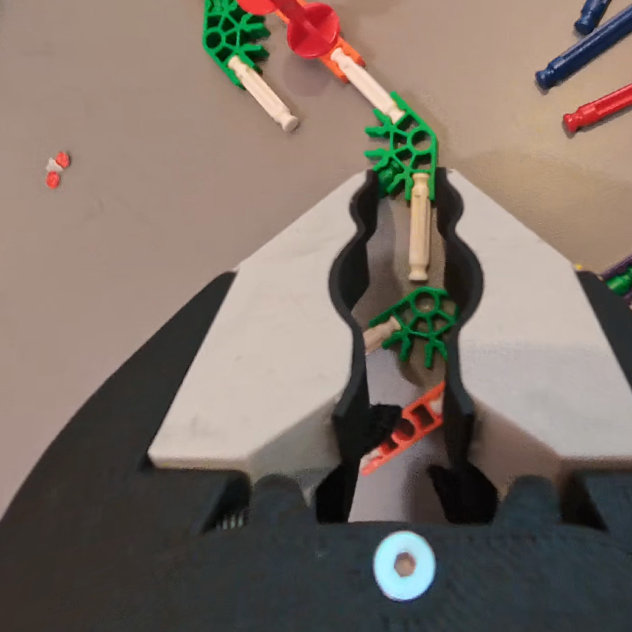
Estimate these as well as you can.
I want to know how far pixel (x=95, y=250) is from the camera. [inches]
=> Looks like 7.9 inches.
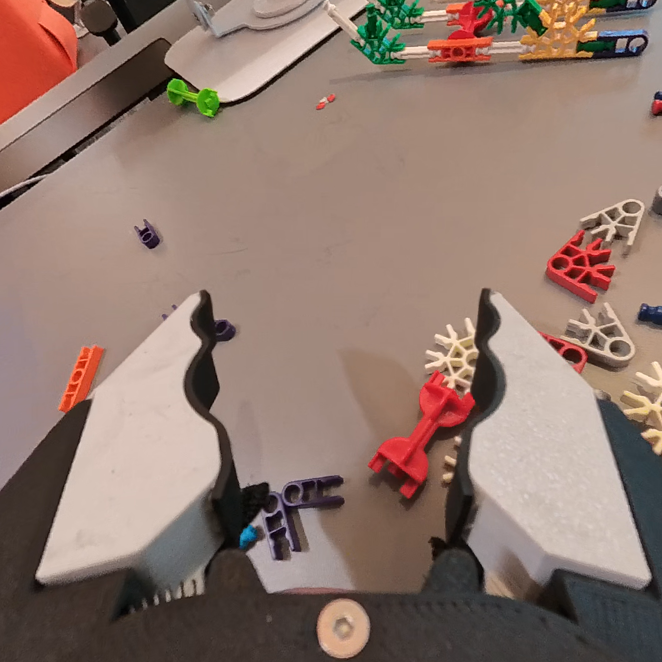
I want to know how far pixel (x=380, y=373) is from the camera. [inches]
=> Looks like 7.0 inches.
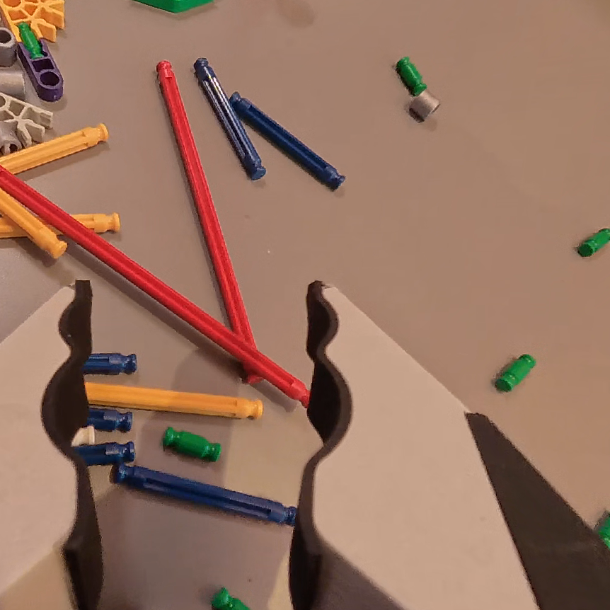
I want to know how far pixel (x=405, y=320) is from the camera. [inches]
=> Looks like 8.7 inches.
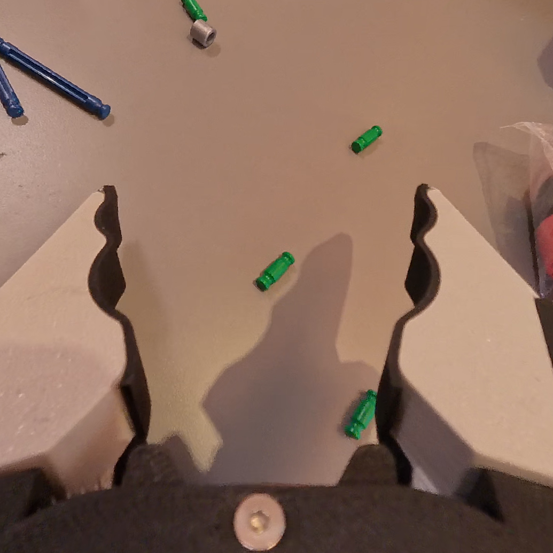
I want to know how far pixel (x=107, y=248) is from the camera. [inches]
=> Looks like 3.9 inches.
